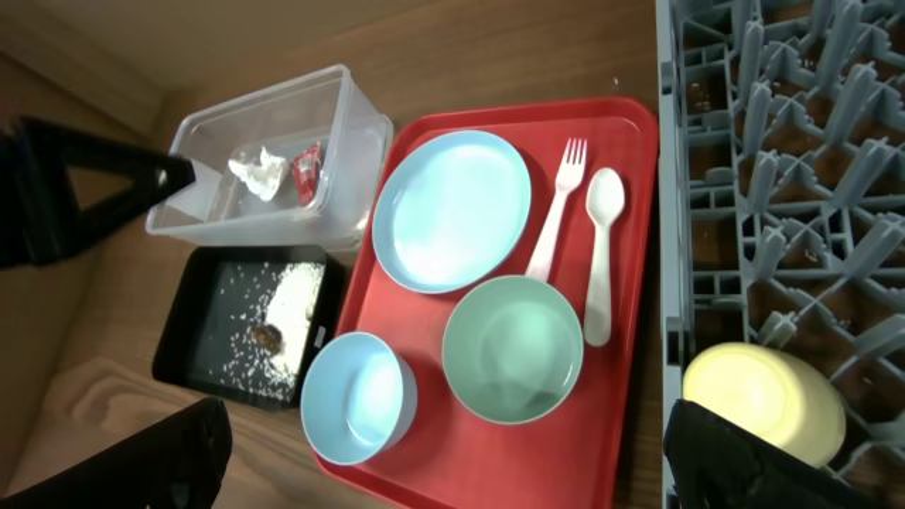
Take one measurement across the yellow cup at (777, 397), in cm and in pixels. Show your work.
Actual size ~ 9.8 cm
Edges: (697, 355), (844, 432)
Size in the image = sqrt((844 - 697)**2 + (432 - 355)**2) = 166 px
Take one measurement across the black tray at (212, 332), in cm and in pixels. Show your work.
Actual size ~ 19.4 cm
Edges: (229, 399), (270, 248)
Size in the image = sqrt((270 - 229)**2 + (399 - 248)**2) = 156 px
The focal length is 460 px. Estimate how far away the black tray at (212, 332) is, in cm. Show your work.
Depth = focal length * actual size / size in the image = 460 * 19.4 / 156 = 57.2 cm
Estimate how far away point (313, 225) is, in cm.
50.9
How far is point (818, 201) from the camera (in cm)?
33.1
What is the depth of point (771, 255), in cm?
28.9
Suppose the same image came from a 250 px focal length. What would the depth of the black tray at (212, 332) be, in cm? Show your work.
Depth = focal length * actual size / size in the image = 250 * 19.4 / 156 = 31.1 cm
